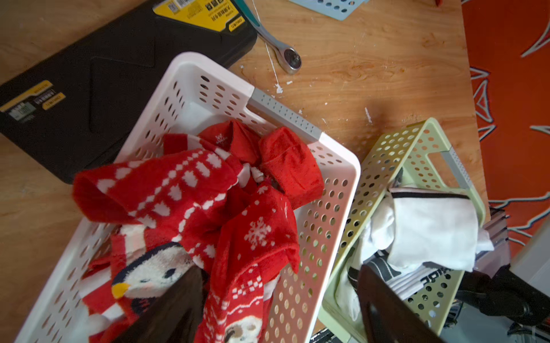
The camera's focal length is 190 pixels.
the yellow label at pixel (x=60, y=95) sideways distance from gripper = Left 19 cm
L/R of the black case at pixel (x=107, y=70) w.r.t. gripper = Left
in-plane offset from the tool axis to the teal handle = Left 4 cm / up 14 cm
Wrist image vertical direction from the gripper axis for the yellow label at pixel (x=60, y=95) = Up
fingers to the teal handle forward along the tool axis = 25 cm
the black case forward offset from the gripper tips along the gripper's axis = 14 cm
